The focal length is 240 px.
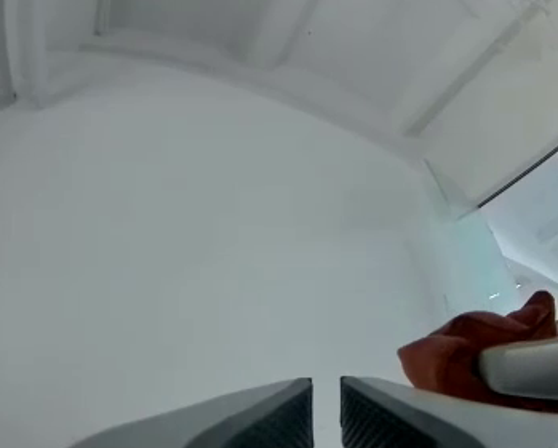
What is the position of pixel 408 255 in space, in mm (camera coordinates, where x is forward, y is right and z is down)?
(976, 580, 129)

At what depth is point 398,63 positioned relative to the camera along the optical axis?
1.776 m

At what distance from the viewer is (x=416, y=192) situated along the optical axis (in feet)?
4.447

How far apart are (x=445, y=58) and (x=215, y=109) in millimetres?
1968

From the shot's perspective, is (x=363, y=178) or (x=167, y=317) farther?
(x=363, y=178)

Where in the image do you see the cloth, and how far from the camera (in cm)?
[448,356], 9.8 cm

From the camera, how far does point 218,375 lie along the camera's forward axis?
19.08 inches

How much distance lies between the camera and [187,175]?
2.628 ft

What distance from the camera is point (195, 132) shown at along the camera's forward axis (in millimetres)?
944

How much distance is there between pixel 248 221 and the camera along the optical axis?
0.776 meters

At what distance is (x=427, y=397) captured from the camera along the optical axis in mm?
62

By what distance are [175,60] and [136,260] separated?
1294mm

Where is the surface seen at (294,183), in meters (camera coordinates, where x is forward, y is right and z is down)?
(0.969, 0.062, -0.164)

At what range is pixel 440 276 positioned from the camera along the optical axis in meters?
0.985

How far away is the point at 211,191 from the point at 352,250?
53.8cm

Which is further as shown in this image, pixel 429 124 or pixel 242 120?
pixel 429 124

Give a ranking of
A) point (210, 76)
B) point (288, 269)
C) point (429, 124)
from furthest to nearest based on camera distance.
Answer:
point (429, 124)
point (210, 76)
point (288, 269)

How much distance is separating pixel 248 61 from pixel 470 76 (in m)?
1.938
